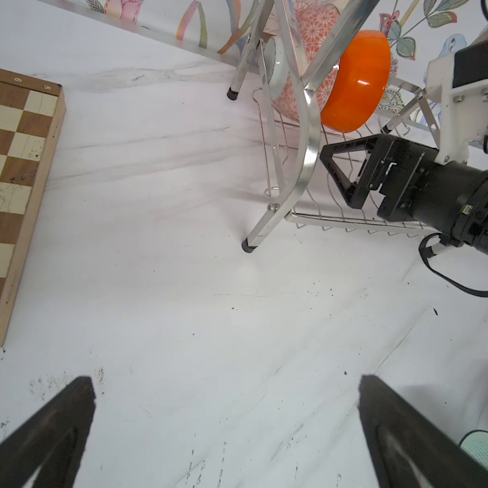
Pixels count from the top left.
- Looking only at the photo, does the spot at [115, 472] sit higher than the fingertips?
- no
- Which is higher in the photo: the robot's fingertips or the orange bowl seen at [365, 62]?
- the orange bowl seen at [365, 62]
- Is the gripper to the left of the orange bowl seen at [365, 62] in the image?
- yes
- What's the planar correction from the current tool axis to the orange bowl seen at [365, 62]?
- right by 6 in, then up by 4 in
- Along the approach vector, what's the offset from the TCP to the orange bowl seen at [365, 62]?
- 11 in
